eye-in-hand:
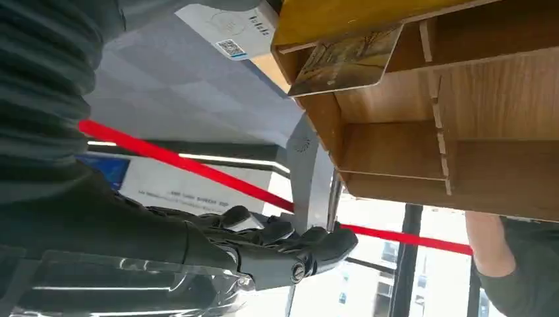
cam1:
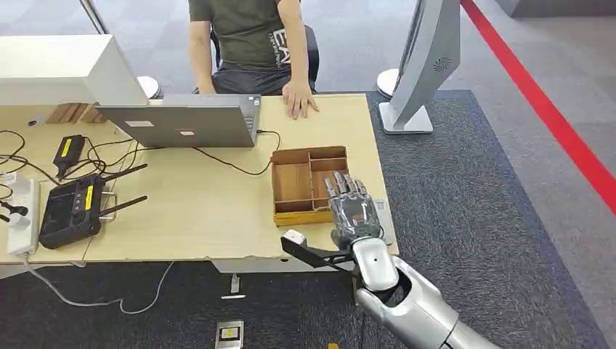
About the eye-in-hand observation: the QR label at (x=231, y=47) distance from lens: 0.28m.
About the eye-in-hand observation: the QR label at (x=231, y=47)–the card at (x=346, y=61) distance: 0.17m.
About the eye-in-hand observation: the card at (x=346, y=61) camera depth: 0.15m.
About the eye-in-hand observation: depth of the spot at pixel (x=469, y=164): 0.24m.
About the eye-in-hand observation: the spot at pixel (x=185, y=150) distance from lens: 4.00m.
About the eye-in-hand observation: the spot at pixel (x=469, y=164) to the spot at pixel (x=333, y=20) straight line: 0.17m.
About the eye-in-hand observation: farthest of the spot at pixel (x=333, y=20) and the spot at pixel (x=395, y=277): The spot at pixel (x=395, y=277).
